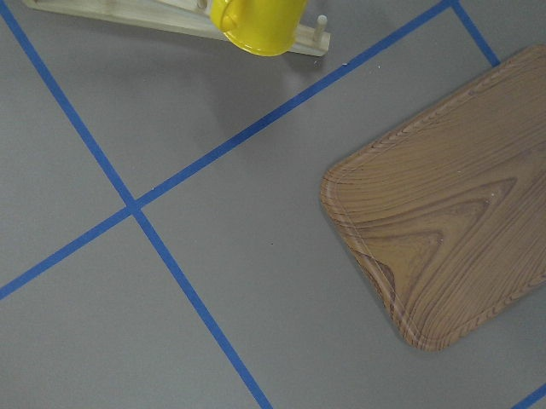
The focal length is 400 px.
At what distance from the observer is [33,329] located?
0.389 metres

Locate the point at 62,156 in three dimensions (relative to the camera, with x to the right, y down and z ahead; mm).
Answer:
(-212, -50, 398)

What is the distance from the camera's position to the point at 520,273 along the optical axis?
1.295ft

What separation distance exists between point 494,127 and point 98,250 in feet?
1.368

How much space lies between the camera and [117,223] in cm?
39.8

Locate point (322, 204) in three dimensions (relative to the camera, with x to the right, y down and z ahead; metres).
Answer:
(0.050, -0.001, 0.401)

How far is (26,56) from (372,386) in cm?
48.4

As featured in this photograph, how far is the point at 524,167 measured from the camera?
399mm

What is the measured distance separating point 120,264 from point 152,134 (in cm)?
13.5

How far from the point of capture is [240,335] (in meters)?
0.397

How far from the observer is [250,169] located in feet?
1.326

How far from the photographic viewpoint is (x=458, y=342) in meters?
0.401

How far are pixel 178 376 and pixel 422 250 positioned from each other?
0.272 metres

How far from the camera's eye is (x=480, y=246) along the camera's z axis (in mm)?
394

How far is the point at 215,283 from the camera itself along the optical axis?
398mm

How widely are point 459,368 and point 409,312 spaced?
8.2cm

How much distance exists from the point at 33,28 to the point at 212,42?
18.3cm

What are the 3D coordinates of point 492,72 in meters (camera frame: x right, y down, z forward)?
(0.227, -0.138, 0.407)
